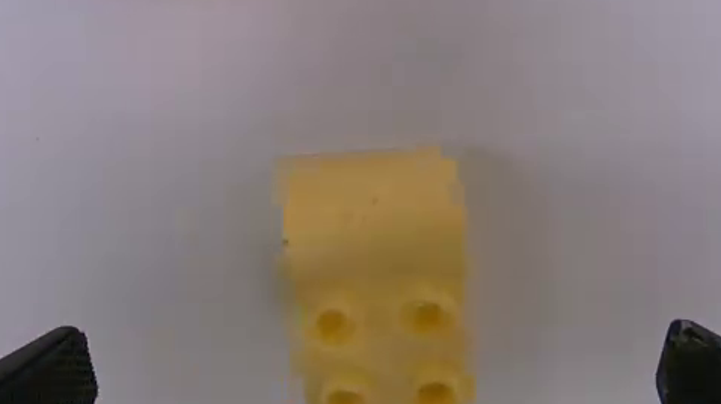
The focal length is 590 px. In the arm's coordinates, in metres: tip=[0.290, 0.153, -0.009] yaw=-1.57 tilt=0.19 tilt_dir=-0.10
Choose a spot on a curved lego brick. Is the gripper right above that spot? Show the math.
Curved lego brick: pixel (376, 202)
Where the gripper would land: (373, 326)
Gap right in the image ≈ 0.000 m
Gap up in the image ≈ 0.022 m
Image right, in the arm's axes = (cos(yaw), sin(yaw)) = (cos(-1.57), sin(-1.57)) = (0.001, -1.000)
Image up, in the arm's axes = (-sin(yaw), cos(yaw)) = (1.000, 0.001)
Move = gap right × image right + gap up × image up = 0.000 × (0.001, -1.000) + 0.022 × (1.000, 0.001) = (0.022, 0.000) m
New position = tip + move = (0.290, 0.153) + (0.022, 0.000) = (0.312, 0.153) m
Distance to move = √(0.022² + 0.000²) = 0.022 m
Lined up (within 0.02 m)? 0.022 ≥ 0.02, so no
